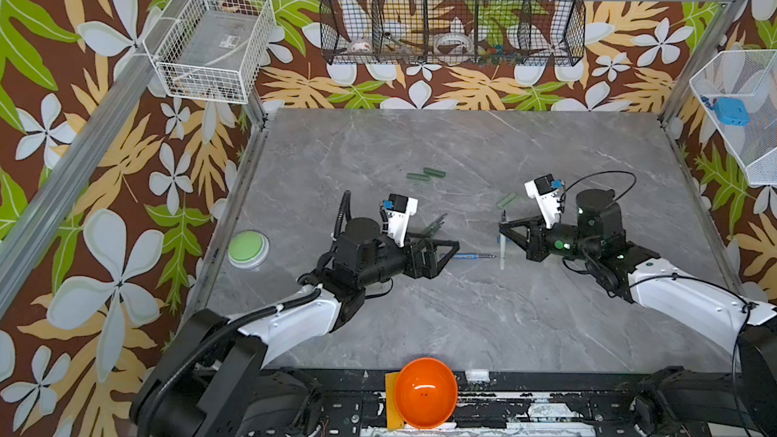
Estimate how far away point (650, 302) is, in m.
0.602
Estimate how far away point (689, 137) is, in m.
1.171
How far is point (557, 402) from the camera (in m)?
0.780
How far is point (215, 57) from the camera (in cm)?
83.5
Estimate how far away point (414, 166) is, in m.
1.119
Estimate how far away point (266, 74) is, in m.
1.154
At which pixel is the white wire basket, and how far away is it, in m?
(211, 43), 0.871 m
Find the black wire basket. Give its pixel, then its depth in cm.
(379, 20), 98.5 cm
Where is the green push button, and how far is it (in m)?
(247, 249), 0.957 m
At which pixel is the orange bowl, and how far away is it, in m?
(426, 393), 0.778 m
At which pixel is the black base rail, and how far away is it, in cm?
(589, 405), 76.7 cm
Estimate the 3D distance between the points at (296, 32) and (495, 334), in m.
0.839
